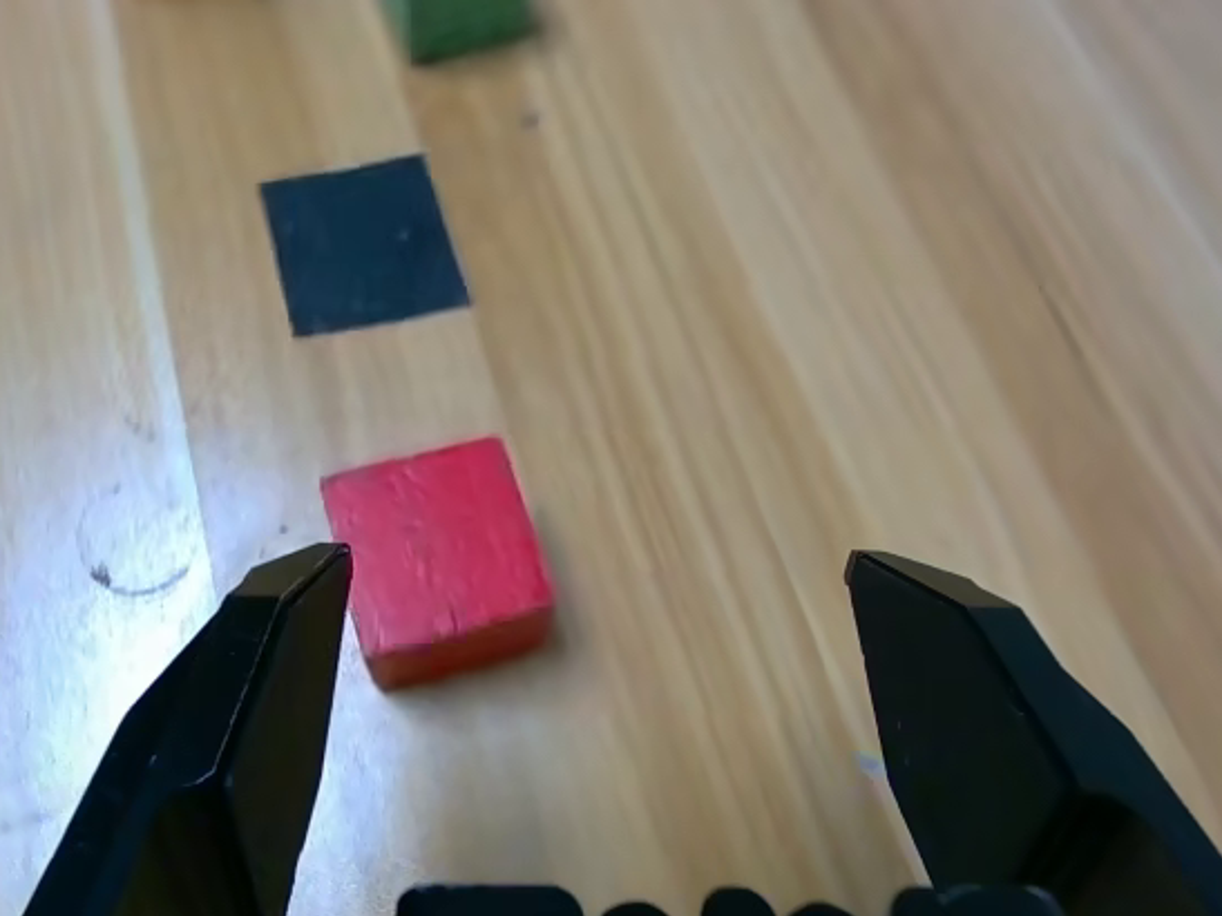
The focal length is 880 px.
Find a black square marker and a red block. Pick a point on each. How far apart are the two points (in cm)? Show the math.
Black square marker: at (363, 235), depth: about 25.2 cm
Red block: at (490, 602), depth: about 17.6 cm
Offset across the image: about 10.7 cm
Depth offset = 25.2 - 17.6 = 7.6 cm
Distance = sqrt(offset across the image^2 + depth offset^2) = sqrt(10.7^2 + 7.6^2) = 13.1 cm
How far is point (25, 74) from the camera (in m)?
0.268
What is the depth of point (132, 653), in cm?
20.3
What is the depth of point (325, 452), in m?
0.222
